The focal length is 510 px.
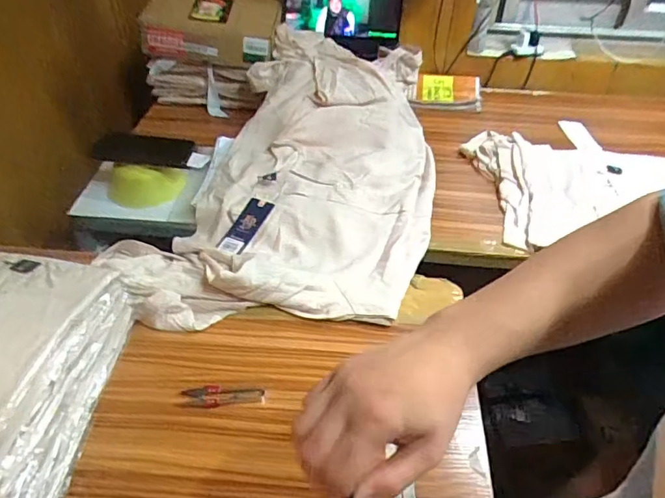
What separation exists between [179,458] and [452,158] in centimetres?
74.0

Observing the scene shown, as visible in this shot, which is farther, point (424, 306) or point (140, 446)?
point (424, 306)

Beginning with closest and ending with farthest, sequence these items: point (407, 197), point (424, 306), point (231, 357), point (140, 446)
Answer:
point (140, 446)
point (231, 357)
point (424, 306)
point (407, 197)

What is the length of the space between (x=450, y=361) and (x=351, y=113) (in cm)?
67.1

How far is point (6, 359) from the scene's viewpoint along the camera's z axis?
0.485 metres

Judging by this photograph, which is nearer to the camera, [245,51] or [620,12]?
[245,51]

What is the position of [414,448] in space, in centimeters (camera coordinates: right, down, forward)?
(5.3, 13.0, 32.9)

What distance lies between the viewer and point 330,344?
67.0cm

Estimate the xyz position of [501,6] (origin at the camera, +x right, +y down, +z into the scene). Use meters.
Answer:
(0.383, -0.552, 1.152)

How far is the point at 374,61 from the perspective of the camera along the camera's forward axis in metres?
1.006

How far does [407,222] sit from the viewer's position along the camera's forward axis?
2.683 ft

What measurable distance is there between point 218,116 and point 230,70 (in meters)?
0.114

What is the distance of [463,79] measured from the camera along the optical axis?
3.933ft

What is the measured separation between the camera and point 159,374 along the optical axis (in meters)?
0.628

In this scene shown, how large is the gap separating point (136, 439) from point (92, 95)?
761 millimetres

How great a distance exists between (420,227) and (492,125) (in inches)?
17.41

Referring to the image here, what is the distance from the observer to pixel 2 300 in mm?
541

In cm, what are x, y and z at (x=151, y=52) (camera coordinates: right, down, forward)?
(-36.2, -39.5, 101.7)

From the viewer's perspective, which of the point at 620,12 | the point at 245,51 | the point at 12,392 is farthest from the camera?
the point at 620,12

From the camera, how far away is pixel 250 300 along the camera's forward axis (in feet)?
2.276

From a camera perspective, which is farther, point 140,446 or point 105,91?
point 105,91

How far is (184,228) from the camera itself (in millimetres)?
839

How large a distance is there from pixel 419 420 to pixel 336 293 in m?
0.379
